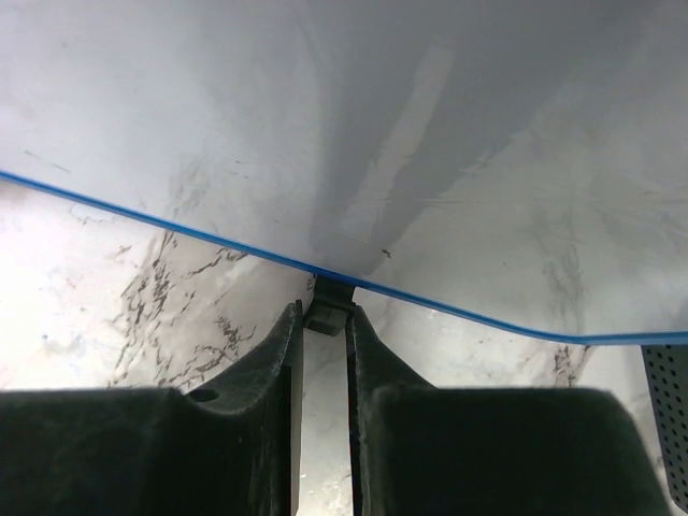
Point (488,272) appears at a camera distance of 16 centimeters.
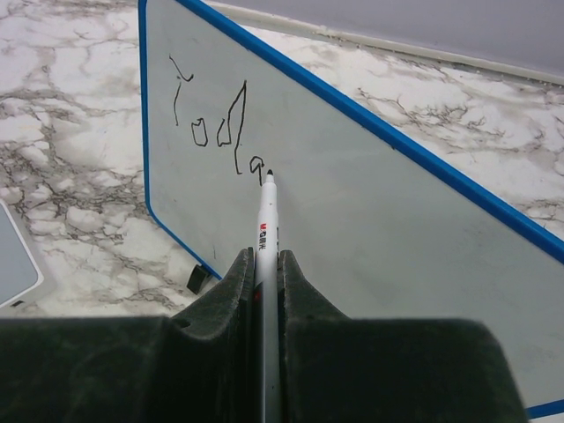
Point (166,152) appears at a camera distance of 25 centimeters.
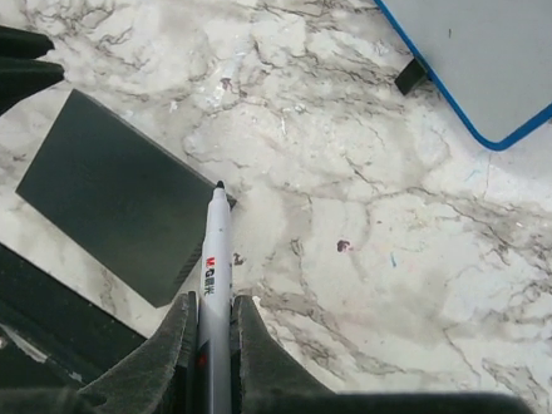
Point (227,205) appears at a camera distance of 18 centimeters.
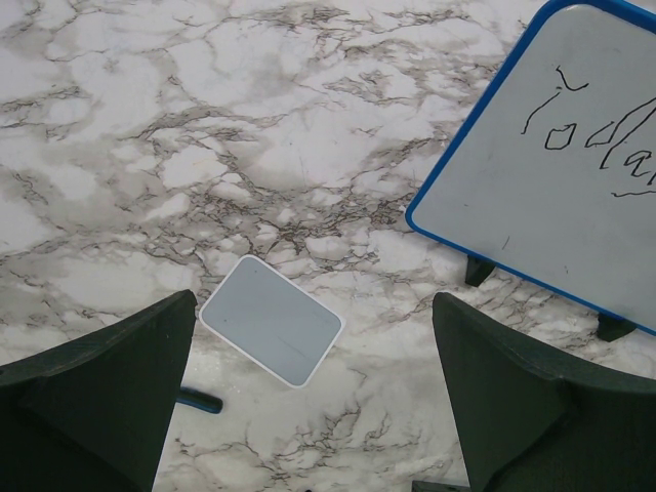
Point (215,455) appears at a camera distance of 31 centimeters.
